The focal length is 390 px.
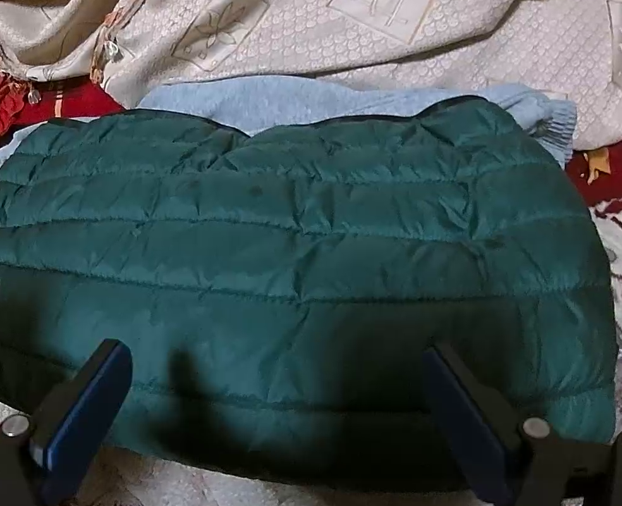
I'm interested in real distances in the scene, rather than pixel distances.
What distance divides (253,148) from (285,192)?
0.06 meters

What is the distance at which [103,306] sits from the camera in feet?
0.49

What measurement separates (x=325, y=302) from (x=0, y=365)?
0.17 m

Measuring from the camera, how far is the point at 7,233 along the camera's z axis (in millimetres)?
197

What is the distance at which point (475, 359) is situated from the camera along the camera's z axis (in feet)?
0.45

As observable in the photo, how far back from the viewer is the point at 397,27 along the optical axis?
39.2 centimetres

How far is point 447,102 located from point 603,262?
176mm

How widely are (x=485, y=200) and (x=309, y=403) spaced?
14.3cm

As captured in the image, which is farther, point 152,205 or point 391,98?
point 391,98

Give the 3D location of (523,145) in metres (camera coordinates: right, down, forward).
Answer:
(0.146, -0.070, 0.228)

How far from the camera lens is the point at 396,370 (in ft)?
0.45

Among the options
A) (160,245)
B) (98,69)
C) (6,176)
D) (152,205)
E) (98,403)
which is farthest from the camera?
(98,69)

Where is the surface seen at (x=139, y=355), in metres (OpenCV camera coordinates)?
(-0.067, 0.041, 0.138)

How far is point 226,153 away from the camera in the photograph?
0.789 feet

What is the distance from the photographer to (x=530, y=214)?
18.3 cm

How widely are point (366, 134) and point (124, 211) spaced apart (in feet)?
0.55

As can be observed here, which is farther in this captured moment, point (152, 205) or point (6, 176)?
point (6, 176)

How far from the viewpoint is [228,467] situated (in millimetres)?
135

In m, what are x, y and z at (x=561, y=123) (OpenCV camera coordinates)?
(0.265, -0.129, 0.326)

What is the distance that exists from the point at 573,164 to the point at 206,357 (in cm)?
47.9

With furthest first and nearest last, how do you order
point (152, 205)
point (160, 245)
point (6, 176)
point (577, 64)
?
point (577, 64), point (6, 176), point (152, 205), point (160, 245)

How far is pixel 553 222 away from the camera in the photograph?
17.5 centimetres

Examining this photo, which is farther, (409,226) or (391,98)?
(391,98)
